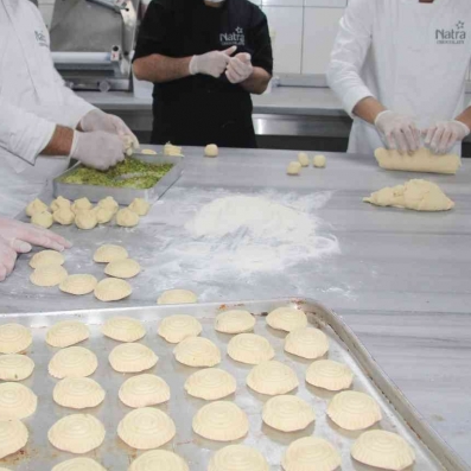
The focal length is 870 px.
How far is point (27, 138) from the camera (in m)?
2.032
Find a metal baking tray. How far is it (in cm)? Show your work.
Location: (122, 192)
Endpoints: (53, 195), (180, 174)
Apparent size = sqrt((180 - 53)**2 + (195 - 174)**2) = 129 px
Physical size ~ 28.9 cm
Depth = focal length * physical size / apparent size = 870 * 28.9 / 129 = 194.9 cm
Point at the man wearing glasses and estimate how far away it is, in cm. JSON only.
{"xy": [420, 50], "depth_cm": 258.7}
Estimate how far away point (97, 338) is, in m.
1.371
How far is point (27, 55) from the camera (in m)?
2.228
